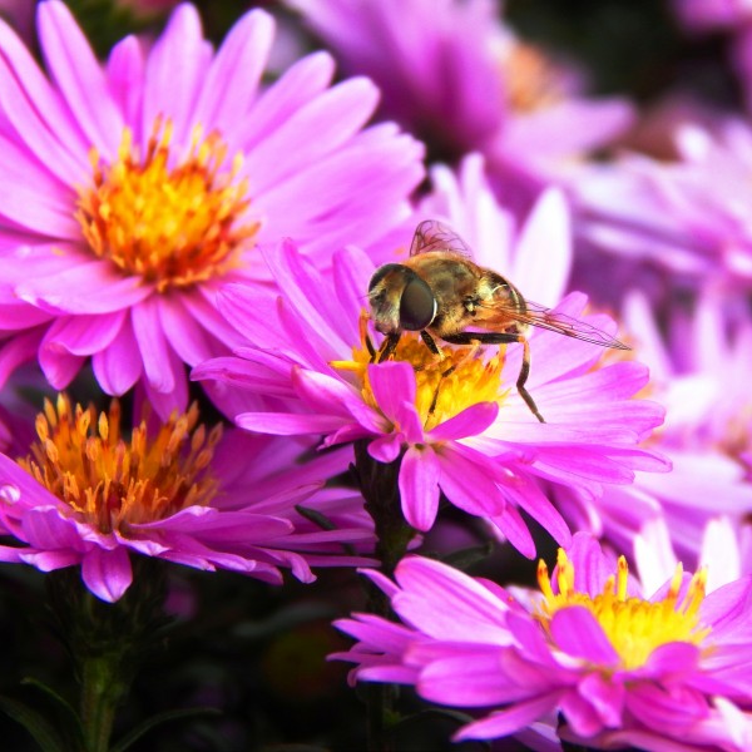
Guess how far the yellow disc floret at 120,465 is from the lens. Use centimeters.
12.4 centimeters

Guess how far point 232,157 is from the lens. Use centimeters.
14.2 centimeters

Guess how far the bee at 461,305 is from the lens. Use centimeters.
13.1 centimeters

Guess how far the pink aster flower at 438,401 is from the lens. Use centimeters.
12.7 centimeters

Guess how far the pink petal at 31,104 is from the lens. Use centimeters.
13.4 centimeters

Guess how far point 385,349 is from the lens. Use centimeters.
12.6 centimeters

